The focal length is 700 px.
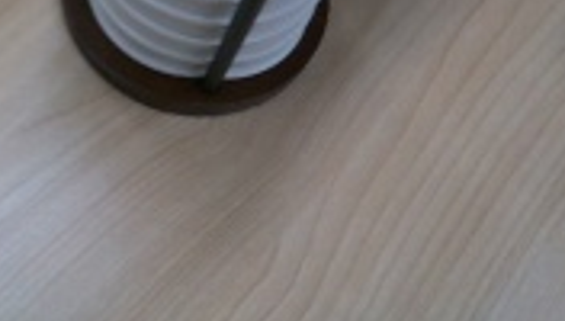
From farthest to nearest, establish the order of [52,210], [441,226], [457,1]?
1. [457,1]
2. [441,226]
3. [52,210]

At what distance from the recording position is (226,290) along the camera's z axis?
24.4cm

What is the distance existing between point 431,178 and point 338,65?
58 mm

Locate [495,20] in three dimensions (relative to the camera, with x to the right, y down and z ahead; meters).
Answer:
(0.094, -0.062, 0.314)

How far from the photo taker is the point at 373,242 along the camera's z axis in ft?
0.86

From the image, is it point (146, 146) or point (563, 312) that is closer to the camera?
point (146, 146)

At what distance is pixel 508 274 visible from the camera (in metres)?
0.27

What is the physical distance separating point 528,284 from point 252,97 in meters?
0.12

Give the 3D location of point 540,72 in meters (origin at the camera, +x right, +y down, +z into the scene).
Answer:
(0.111, -0.039, 0.310)

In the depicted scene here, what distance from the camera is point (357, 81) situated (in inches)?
11.22

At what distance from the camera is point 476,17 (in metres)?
0.31

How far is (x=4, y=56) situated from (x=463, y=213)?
0.605ft

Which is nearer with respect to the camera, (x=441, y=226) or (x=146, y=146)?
(x=146, y=146)

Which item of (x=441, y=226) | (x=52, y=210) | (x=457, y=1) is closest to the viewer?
(x=52, y=210)

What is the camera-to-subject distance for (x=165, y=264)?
0.24m

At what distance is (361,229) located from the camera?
26.4 centimetres

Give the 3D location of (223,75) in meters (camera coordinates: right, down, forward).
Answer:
(-0.021, -0.029, 0.236)

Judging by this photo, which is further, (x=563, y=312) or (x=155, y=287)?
(x=563, y=312)

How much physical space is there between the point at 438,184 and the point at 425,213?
0.01m

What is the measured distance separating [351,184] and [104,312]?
102mm

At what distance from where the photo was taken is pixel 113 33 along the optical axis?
243 millimetres

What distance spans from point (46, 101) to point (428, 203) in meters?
0.15

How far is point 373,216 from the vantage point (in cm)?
26.7
